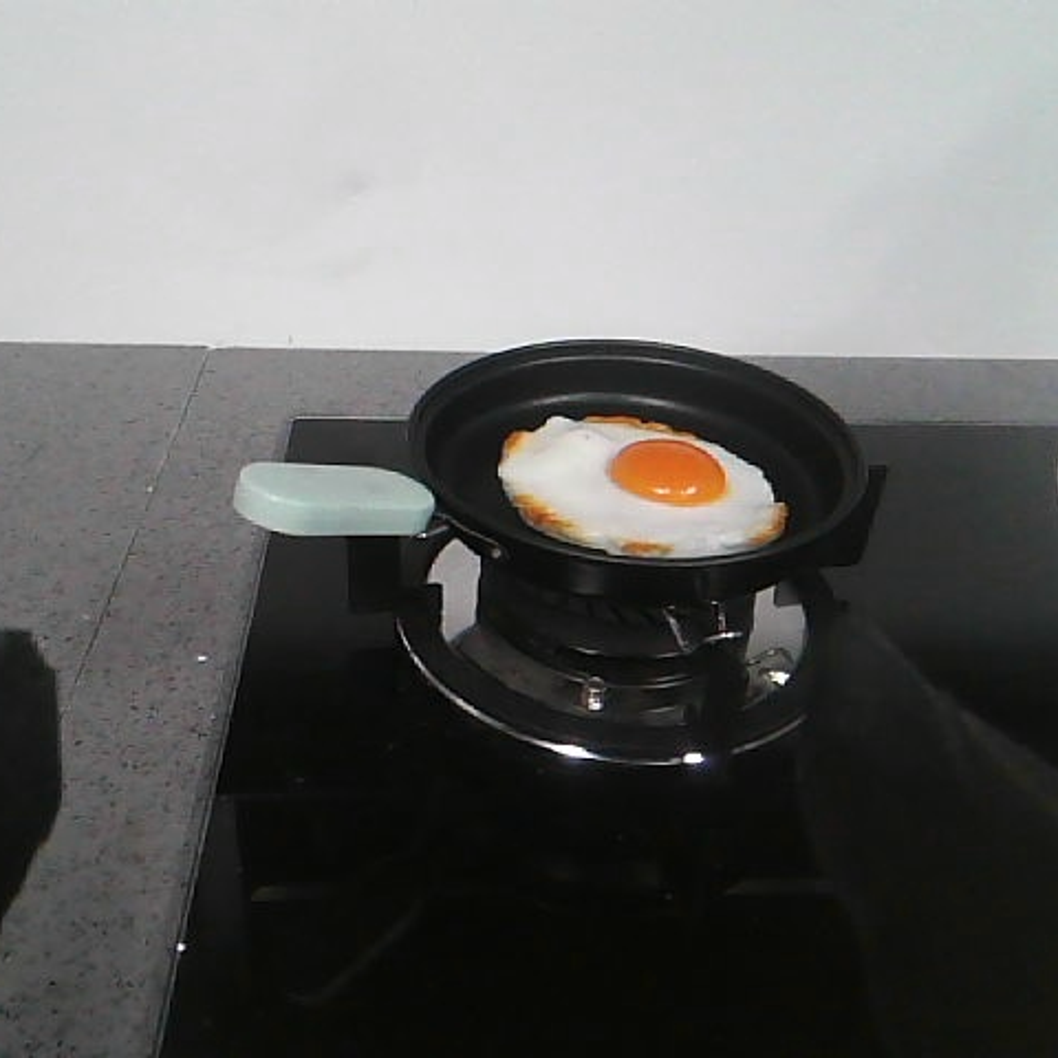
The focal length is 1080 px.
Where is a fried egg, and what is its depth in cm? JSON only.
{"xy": [611, 483], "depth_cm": 39.7}
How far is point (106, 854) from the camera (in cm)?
34.0
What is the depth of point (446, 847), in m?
0.341
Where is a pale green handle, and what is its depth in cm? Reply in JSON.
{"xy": [289, 497], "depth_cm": 26.4}
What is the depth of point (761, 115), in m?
0.613
